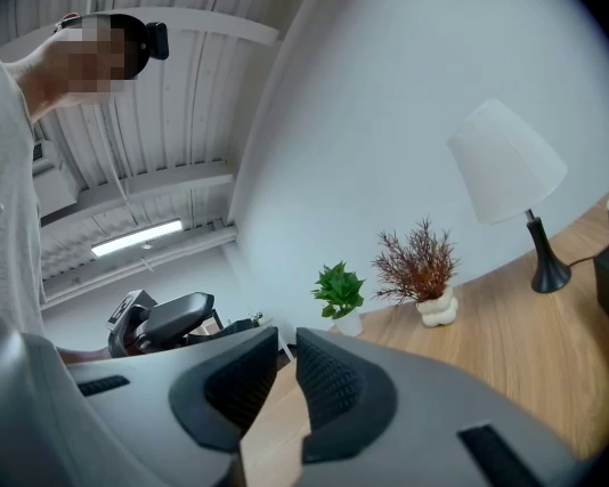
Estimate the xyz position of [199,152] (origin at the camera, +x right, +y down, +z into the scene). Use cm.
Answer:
(-130.2, -116.7, 176.9)

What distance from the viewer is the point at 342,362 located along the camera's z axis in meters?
0.07

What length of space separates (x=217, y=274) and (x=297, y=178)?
2.66 metres

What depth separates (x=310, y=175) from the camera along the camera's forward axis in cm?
135.4

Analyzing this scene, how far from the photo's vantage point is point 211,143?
177.2 cm

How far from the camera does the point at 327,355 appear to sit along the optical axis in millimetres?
77

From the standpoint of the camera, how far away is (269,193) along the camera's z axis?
186.5 cm

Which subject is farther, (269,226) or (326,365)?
(269,226)

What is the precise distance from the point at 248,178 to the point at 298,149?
1042 mm

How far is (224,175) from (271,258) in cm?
130.5

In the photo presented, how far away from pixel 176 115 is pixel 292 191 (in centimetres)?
146.1

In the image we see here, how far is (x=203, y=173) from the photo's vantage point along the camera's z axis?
188.5 cm

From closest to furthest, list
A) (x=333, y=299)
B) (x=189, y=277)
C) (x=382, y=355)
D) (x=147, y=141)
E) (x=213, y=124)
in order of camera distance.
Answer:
(x=382, y=355), (x=333, y=299), (x=147, y=141), (x=213, y=124), (x=189, y=277)

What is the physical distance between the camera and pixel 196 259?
305.8 cm

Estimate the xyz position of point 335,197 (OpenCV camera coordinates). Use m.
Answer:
(0.235, -0.337, 1.253)

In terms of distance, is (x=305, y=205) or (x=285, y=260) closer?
(x=305, y=205)

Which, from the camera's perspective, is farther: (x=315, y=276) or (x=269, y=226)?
(x=269, y=226)

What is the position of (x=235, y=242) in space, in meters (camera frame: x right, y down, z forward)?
(-1.392, -0.024, 3.288)

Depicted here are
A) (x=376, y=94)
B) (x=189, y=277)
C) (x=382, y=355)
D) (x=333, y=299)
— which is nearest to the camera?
(x=382, y=355)

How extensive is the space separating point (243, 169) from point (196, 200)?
112.0 cm

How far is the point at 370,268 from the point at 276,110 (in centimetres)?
161.9

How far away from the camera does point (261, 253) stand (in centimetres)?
249.4

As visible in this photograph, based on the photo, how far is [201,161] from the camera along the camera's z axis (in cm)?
191.0
